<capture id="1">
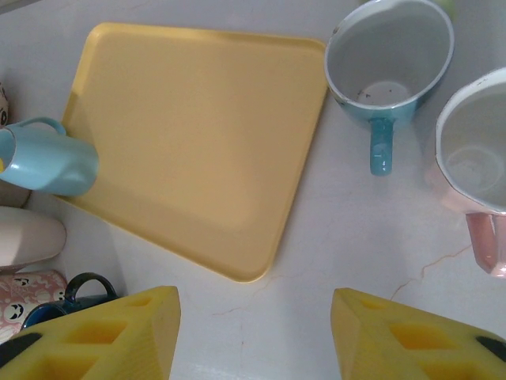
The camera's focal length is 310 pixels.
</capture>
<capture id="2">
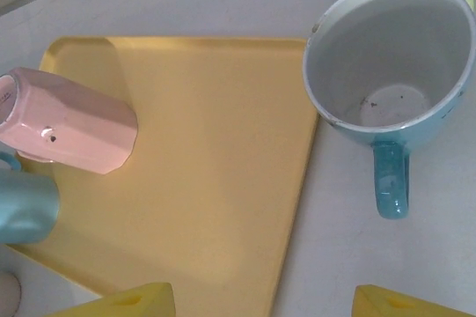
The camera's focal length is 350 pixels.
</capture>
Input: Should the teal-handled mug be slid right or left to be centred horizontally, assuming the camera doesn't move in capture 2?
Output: Left.
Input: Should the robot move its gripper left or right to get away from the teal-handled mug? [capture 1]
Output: Right.
